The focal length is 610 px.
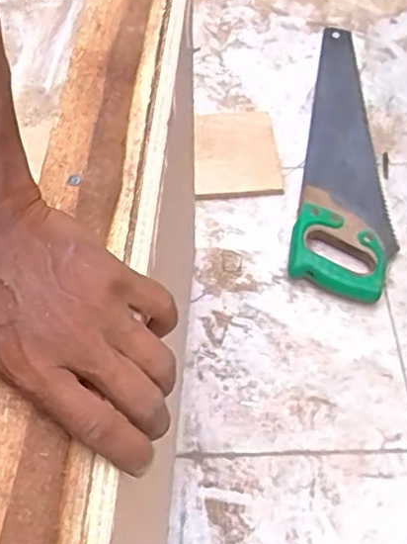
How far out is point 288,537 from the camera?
2.100 feet

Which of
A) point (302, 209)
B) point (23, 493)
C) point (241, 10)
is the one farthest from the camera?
point (241, 10)

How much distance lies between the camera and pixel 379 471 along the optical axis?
0.680 metres

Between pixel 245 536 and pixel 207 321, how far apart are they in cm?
24.6

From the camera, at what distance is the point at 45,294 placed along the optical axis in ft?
0.912

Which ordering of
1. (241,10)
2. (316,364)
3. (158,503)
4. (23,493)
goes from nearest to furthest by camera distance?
(23,493)
(158,503)
(316,364)
(241,10)

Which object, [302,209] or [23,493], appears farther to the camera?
[302,209]

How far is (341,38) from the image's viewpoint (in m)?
1.031

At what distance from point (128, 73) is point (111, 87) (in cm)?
1.6

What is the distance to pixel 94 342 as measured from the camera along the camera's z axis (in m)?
0.274

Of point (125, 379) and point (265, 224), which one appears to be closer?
point (125, 379)

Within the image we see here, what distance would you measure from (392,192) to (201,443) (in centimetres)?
45.4

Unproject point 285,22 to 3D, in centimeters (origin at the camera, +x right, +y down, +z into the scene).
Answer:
(14.0, -43.3, 105.1)

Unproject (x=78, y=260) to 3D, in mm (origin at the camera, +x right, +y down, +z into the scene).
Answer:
(-62, -6, 293)

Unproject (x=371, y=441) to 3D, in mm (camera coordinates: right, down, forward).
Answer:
(186, 188, 697)

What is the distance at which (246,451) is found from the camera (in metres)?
0.684

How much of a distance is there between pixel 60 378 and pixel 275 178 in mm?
652

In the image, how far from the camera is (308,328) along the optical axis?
763 mm

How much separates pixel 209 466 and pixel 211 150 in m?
0.437

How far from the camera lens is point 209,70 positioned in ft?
3.217

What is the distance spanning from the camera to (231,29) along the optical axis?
1.048 metres

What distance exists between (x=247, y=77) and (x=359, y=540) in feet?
2.302

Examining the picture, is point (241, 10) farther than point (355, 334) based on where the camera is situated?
Yes
